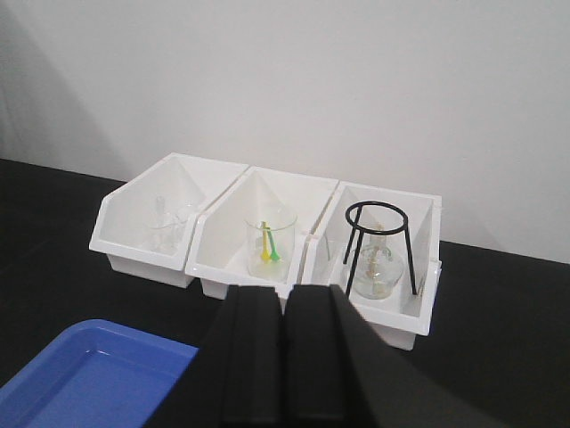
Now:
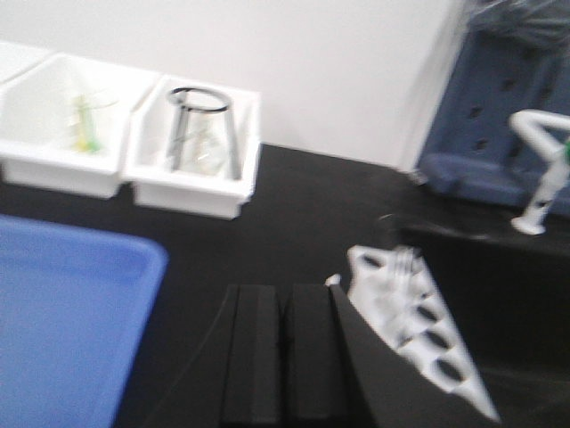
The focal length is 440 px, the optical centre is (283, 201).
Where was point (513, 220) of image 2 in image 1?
out of view
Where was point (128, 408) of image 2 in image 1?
out of view
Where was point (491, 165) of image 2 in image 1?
out of view
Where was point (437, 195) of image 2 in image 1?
out of view
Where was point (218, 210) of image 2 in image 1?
[394, 339]
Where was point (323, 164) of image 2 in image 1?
[522, 272]
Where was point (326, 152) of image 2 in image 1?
[526, 254]
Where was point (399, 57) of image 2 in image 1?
out of view
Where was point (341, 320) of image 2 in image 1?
on the gripper
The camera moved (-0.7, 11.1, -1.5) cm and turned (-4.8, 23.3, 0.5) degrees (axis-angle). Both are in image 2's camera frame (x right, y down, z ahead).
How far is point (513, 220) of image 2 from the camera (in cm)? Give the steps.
Match in image 1: out of view, so can't triangulate
Estimated depth ~ 74.7 cm
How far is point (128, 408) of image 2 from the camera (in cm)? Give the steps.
Match in image 1: out of view, so can't triangulate
Estimated depth ~ 34.6 cm
